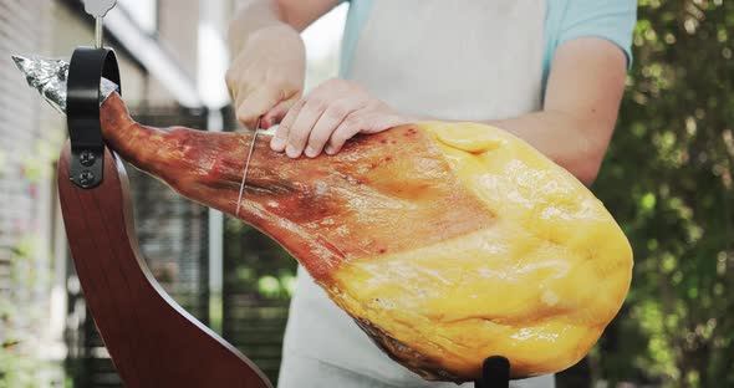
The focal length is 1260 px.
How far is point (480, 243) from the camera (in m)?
1.380
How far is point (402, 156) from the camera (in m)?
1.440
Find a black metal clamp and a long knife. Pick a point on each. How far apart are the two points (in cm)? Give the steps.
Black metal clamp: at (87, 112), depth ≈ 135.2 cm
Long knife: at (248, 164), depth ≈ 142.2 cm
Difference across the image ≈ 17.4 cm
Depth difference = 142.2 − 135.2 = 7.0 cm
Straight-line distance = √(difference across the image² + depth difference²) = √(17.4² + 7.0²) = 18.8 cm
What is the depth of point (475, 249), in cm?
137.8
